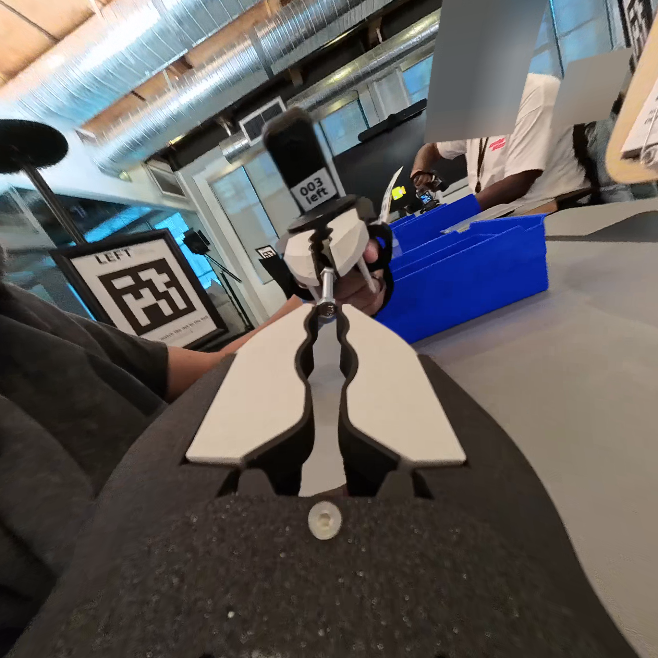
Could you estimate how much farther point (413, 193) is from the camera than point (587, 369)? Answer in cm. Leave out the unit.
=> 342.8
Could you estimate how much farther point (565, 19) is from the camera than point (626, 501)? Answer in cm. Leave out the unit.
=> 381.4
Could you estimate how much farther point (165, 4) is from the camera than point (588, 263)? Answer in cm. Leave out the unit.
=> 156.7
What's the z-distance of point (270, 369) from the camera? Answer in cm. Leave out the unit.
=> 8.8
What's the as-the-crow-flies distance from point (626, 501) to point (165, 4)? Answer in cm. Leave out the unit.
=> 329.8
